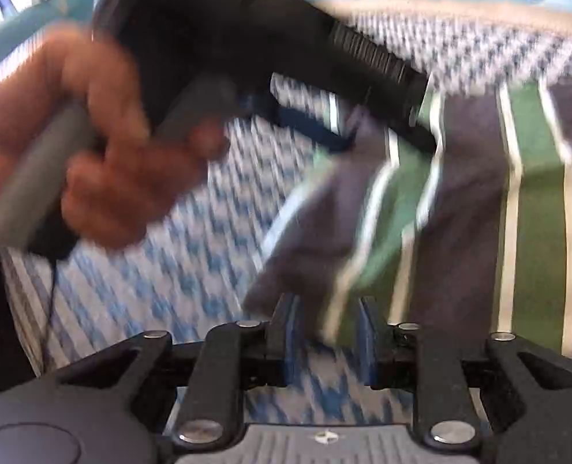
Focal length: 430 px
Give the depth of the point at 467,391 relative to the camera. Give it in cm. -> 6.8 cm, roughly.
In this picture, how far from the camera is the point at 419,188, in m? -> The point at 419,188 sits about 0.207 m away.
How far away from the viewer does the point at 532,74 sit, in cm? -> Close to 27.6 cm.
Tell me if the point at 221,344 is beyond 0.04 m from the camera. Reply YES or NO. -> YES
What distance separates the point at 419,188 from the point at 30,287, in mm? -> 259 mm
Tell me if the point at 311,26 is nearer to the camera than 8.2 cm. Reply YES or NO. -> NO
